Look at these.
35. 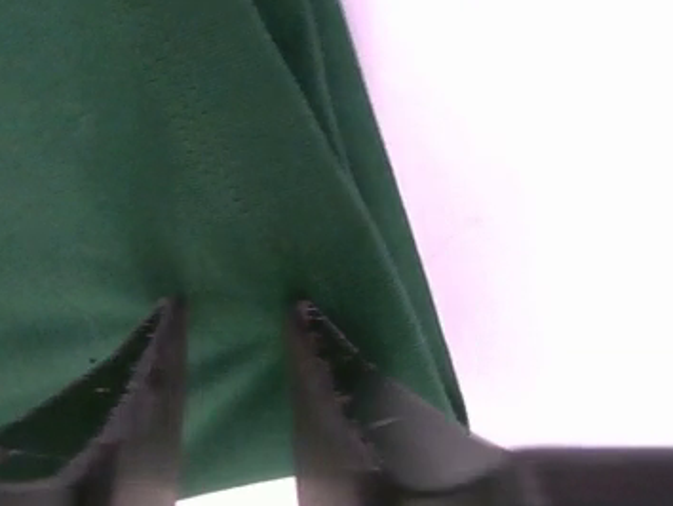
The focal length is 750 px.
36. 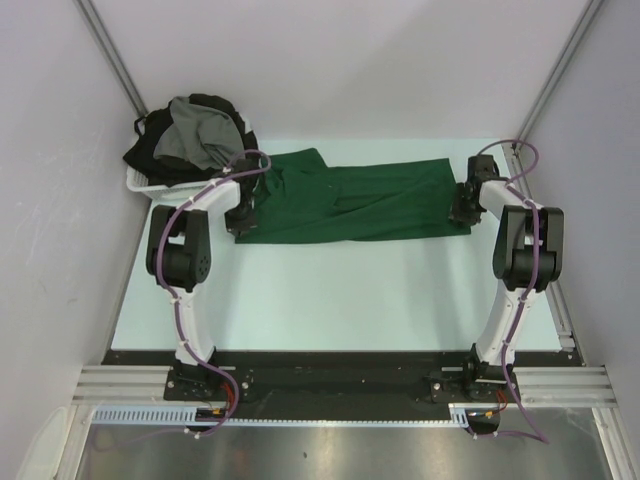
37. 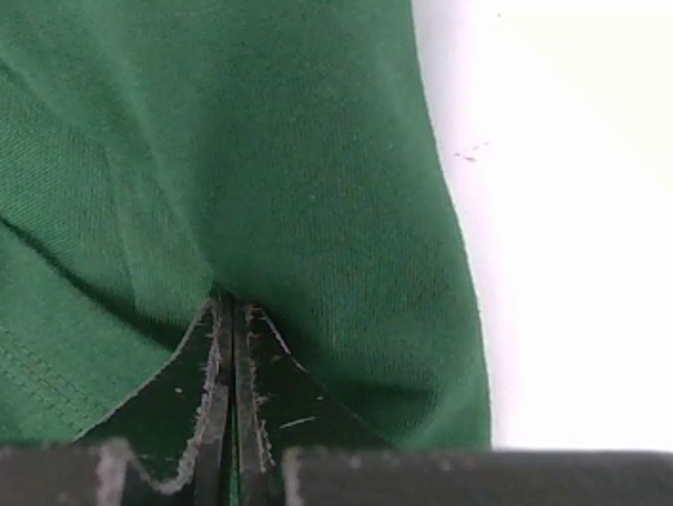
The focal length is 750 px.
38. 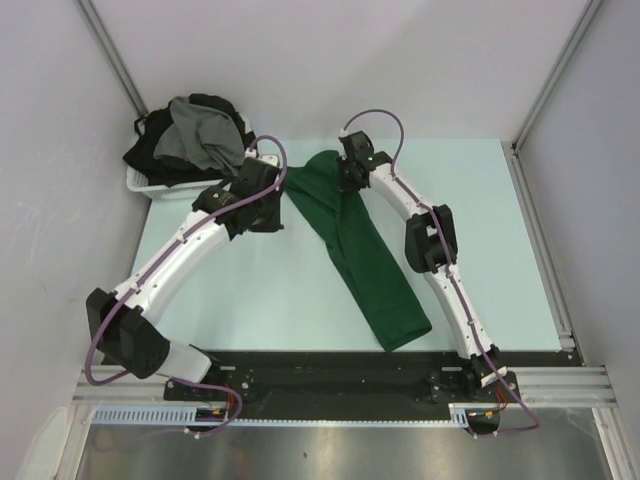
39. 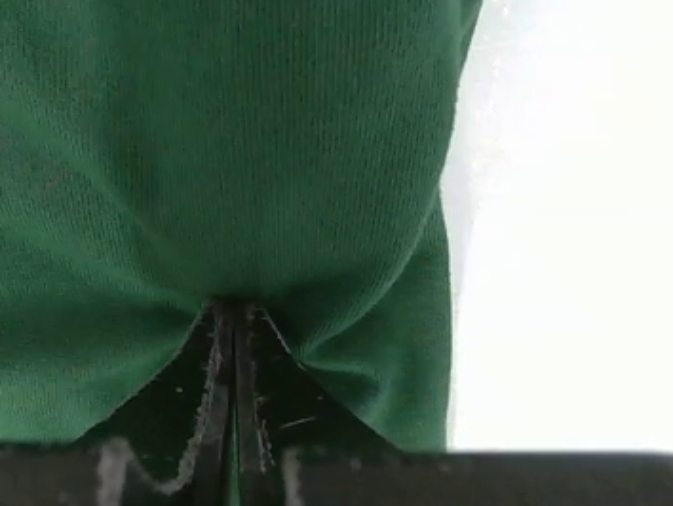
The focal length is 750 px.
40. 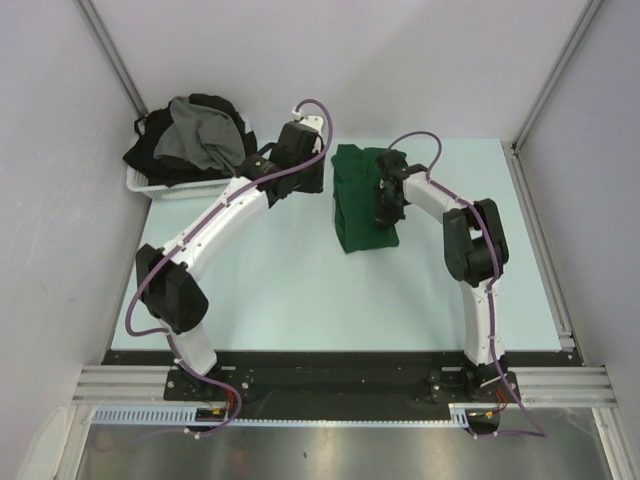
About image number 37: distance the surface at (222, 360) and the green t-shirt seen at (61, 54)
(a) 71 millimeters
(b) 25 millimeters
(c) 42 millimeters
a
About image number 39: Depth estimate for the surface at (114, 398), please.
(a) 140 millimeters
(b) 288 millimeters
a
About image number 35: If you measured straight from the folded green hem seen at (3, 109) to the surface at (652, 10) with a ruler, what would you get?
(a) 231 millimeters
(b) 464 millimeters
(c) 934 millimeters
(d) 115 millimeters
d
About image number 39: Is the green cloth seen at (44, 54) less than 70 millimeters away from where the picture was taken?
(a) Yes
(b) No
b
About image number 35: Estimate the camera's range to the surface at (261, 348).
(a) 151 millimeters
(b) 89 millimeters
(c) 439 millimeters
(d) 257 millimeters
a
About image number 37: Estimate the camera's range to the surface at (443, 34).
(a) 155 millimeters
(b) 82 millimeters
a
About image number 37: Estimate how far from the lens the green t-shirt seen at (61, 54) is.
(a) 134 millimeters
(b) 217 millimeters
a
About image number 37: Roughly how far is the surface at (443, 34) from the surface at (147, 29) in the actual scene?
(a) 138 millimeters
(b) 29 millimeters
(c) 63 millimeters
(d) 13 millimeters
c
